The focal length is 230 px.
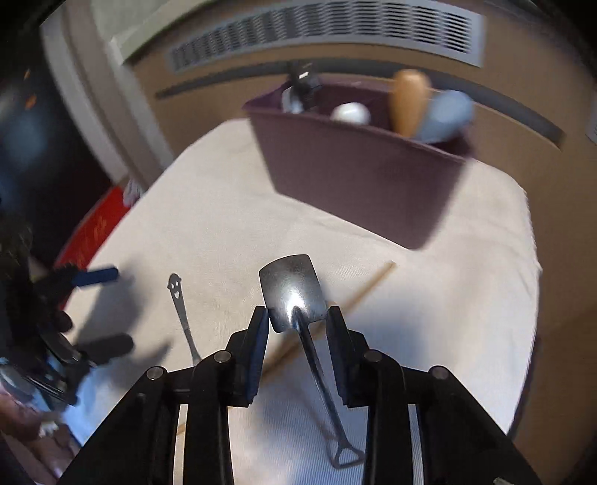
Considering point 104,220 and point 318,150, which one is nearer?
point 318,150

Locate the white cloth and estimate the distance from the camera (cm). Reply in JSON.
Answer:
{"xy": [448, 280], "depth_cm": 16.1}

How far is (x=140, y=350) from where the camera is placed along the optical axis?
169 mm

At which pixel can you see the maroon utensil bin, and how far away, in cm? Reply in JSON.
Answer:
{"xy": [358, 168], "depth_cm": 14.8}

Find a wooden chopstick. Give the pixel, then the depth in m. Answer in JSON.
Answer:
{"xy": [368, 285], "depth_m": 0.174}

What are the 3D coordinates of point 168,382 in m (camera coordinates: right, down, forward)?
(-0.047, 0.047, 0.064)

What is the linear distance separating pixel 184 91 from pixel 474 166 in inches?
23.18

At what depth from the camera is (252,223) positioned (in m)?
0.23

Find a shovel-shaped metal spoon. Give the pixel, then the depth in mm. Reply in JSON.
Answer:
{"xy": [293, 291], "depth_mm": 136}

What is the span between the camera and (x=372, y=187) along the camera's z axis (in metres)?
0.15

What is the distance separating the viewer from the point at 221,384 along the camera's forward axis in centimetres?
6.6

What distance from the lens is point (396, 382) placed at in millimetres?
60

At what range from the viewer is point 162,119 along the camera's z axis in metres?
0.51

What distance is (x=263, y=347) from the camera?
0.323 feet

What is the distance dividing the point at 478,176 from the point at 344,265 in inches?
8.86

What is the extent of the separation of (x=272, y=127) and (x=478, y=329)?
0.23 meters

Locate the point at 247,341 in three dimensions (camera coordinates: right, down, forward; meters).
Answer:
(-0.021, 0.037, 0.090)

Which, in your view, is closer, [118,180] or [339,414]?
[339,414]

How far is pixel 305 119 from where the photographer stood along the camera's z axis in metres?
0.14

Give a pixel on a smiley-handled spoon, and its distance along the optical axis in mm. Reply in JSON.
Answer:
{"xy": [178, 302], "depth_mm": 192}

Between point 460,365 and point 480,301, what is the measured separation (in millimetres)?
55
